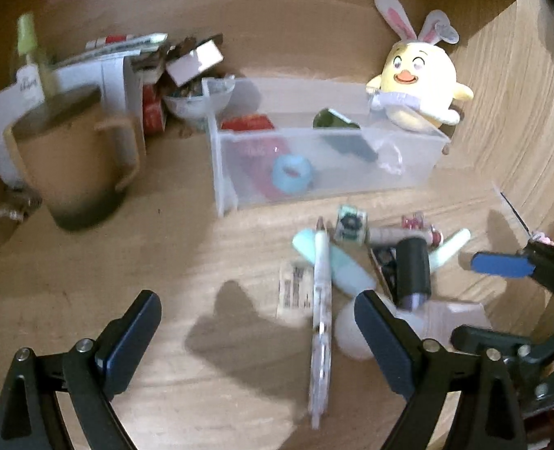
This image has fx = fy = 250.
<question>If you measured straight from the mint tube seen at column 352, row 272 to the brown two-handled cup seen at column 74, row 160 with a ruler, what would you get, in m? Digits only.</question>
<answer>0.23</answer>
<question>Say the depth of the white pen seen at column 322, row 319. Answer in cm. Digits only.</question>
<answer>14</answer>
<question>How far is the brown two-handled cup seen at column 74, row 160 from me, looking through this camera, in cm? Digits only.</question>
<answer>14</answer>
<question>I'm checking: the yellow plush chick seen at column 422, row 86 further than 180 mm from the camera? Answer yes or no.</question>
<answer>yes</answer>
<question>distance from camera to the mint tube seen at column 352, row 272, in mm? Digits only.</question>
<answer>171</answer>
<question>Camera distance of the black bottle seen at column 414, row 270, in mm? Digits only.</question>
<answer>154</answer>
